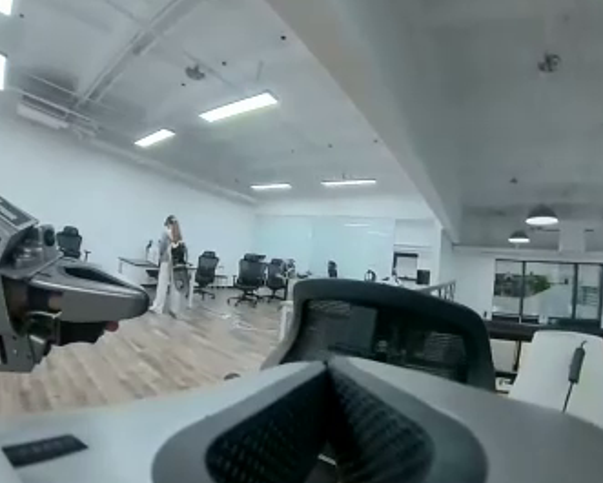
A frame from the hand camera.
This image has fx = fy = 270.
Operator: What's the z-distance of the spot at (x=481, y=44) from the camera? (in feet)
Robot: Along the camera's viewing axis, the spot at (x=481, y=44) is 6.4 feet out.
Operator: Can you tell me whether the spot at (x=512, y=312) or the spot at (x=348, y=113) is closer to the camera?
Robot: Between the spot at (x=512, y=312) and the spot at (x=348, y=113), the one closer to the camera is the spot at (x=348, y=113).
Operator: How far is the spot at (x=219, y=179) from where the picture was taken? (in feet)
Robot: The spot at (x=219, y=179) appears at a camera distance of 20.9 feet.
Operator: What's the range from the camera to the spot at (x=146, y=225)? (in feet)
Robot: Measured from the camera, the spot at (x=146, y=225) is 19.2 feet away.
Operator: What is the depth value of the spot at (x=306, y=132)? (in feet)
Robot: Along the camera's viewing axis, the spot at (x=306, y=132) is 15.7 feet out.
